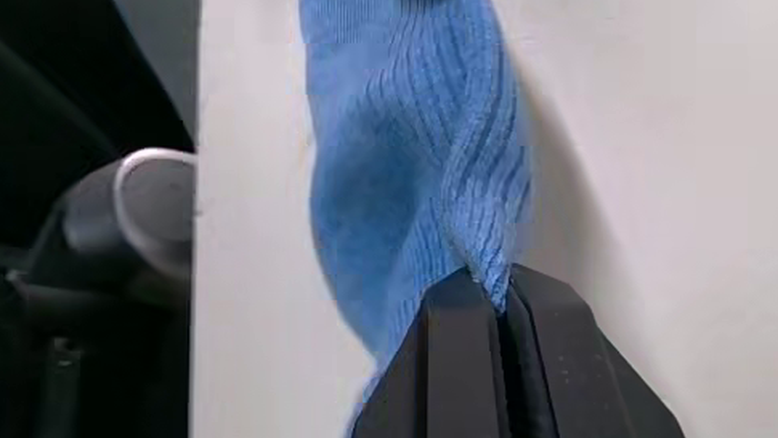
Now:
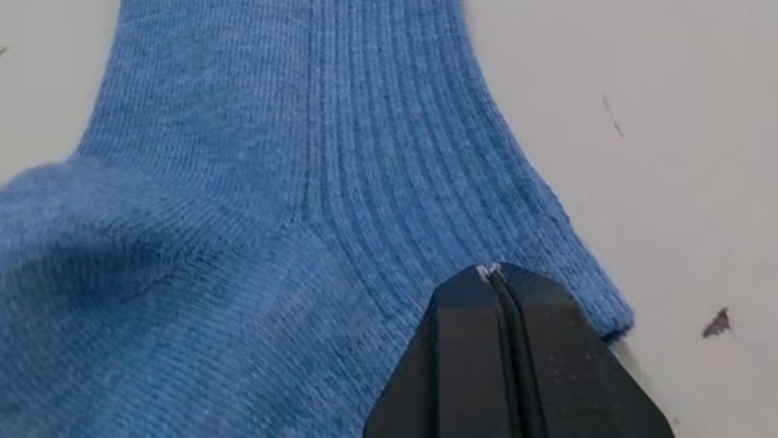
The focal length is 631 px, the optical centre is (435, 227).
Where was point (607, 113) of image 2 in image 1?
out of view
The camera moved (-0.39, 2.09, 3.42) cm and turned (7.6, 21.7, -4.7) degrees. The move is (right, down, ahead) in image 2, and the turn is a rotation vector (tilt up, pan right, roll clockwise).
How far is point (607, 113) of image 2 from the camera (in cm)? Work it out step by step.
Same point in image 1: out of view, so can't triangulate
Depth by eye: about 12.6 cm
